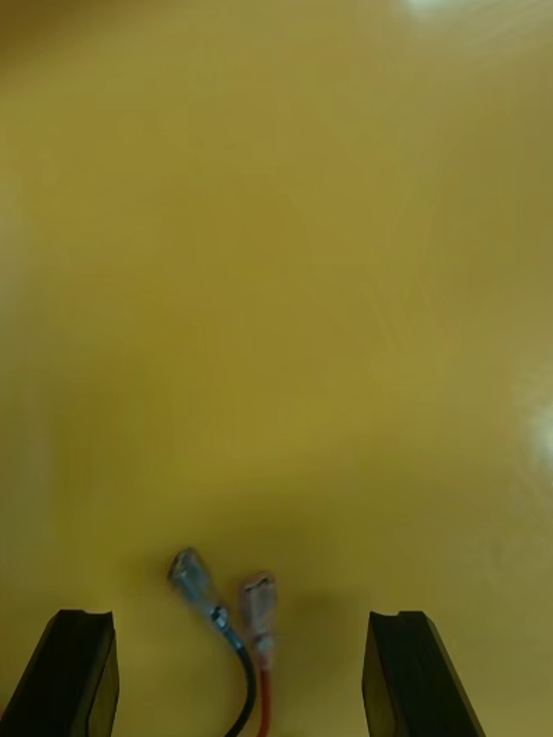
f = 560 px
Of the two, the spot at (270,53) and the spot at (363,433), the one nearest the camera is the spot at (270,53).
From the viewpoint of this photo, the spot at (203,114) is nine centimetres away.
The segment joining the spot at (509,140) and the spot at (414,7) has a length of three centimetres.
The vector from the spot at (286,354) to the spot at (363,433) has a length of two centimetres.
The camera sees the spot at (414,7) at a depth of nine centimetres.
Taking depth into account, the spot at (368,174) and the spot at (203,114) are three centimetres apart.
